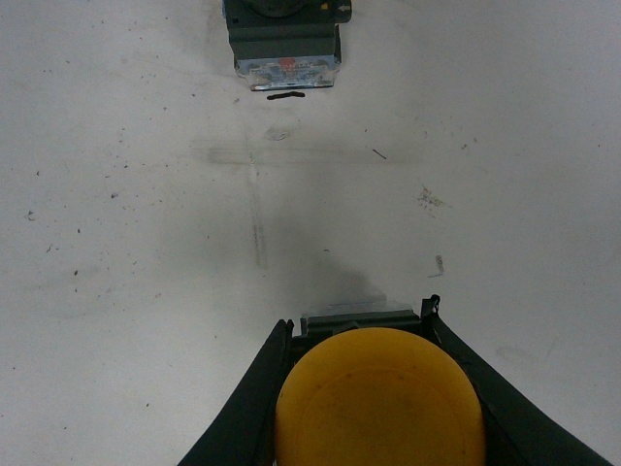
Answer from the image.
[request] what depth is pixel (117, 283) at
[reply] 148 millimeters.
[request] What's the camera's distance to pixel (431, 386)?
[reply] 66 millimeters.
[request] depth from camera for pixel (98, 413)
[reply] 146 millimeters.
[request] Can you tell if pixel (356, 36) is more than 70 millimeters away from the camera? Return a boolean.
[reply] True
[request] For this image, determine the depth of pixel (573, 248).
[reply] 141 millimeters.
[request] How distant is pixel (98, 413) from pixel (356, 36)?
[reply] 175 millimeters.
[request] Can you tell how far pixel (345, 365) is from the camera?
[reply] 67 millimeters.
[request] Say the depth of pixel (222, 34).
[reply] 151 millimeters.
